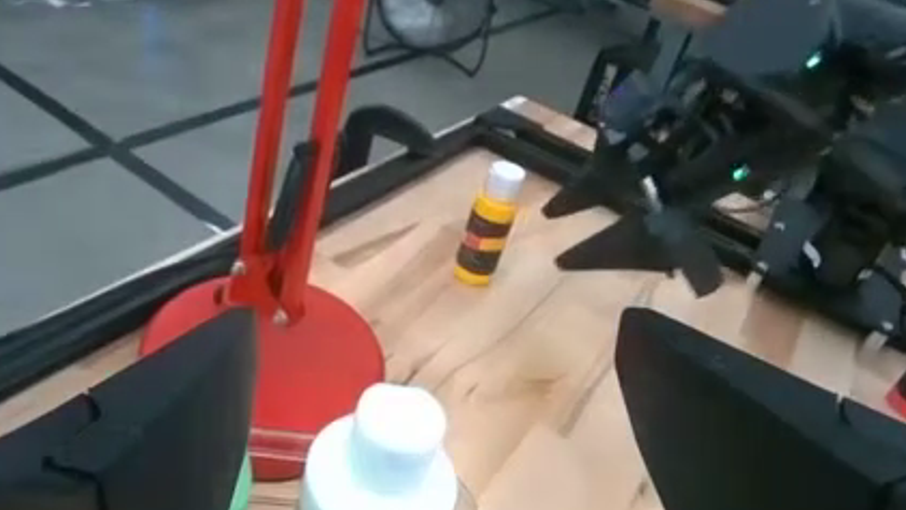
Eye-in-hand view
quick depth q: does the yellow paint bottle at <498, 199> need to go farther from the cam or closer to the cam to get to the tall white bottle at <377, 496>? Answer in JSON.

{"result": "closer"}

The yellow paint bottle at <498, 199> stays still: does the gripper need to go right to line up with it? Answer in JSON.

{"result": true}

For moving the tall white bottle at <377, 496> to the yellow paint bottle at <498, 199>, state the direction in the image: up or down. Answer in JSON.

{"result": "up"}

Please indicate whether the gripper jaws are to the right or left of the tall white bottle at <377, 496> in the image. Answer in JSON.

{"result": "right"}

